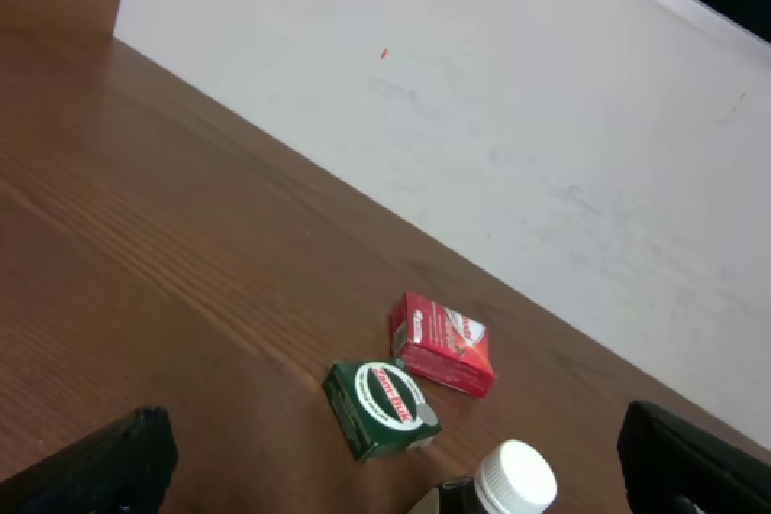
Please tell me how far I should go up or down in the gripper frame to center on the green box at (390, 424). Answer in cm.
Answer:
Go 15.3cm down.
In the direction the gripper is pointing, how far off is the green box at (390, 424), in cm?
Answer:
Something like 15.2cm.
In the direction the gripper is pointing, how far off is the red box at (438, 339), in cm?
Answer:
Something like 24.6cm.
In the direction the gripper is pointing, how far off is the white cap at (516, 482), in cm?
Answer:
Something like 6.2cm.
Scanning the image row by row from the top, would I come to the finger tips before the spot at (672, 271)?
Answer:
No.
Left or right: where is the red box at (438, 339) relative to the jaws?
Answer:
Confirmed: right.
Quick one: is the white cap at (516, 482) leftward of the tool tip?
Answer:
no
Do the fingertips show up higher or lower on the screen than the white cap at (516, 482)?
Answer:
In the picture, the fingertips appear higher than the white cap at (516, 482).
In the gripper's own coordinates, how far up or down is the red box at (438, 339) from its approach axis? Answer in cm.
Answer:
Go 15.4cm down.
